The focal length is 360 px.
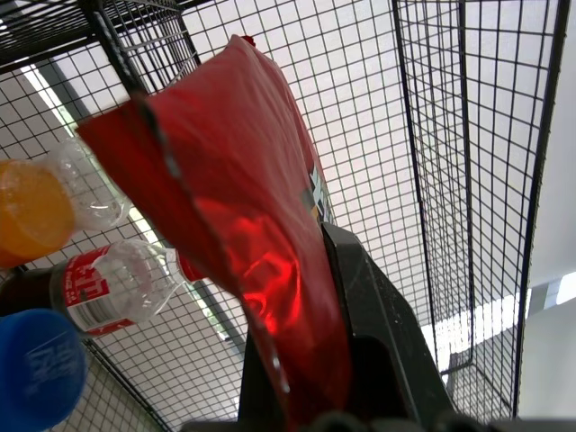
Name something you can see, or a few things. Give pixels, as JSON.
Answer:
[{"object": "red foil", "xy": [242, 206]}]

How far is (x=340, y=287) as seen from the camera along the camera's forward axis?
0.226 ft

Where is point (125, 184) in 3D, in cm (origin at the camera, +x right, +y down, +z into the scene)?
(-2.6, -0.5, 5.6)

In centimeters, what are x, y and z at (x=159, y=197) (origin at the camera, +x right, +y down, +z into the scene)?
(-2.0, -0.3, 5.7)

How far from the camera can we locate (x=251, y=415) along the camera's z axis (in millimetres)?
64

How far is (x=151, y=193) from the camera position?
56 millimetres

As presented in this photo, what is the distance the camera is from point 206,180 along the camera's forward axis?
5.9cm

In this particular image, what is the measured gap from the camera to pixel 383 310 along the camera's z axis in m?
0.066

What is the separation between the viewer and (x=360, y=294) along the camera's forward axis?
0.221 feet

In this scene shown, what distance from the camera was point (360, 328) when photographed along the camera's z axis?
6.2cm

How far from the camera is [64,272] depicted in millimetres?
279
